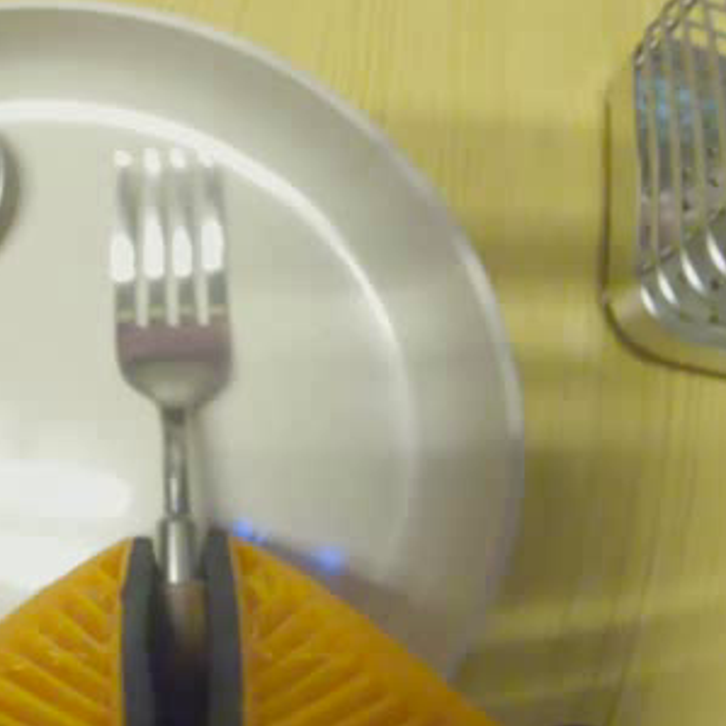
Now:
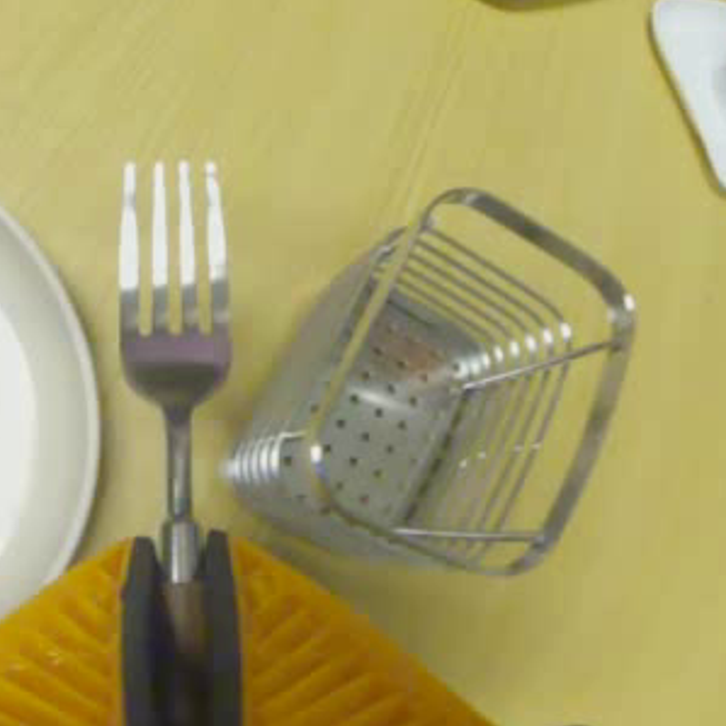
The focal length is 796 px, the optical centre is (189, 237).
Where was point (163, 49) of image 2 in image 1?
out of view
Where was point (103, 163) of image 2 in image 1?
[306, 1]
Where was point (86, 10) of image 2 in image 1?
out of view
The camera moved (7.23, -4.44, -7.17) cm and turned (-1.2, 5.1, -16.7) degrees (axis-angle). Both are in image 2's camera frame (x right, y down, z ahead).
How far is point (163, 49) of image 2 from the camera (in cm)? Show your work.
Same point in image 1: out of view, so can't triangulate
Estimated depth: about 33.2 cm
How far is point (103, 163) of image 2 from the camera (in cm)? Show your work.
Same point in image 1: (306, 1)
Lens distortion: too large to triangulate
Estimated depth: about 30.7 cm
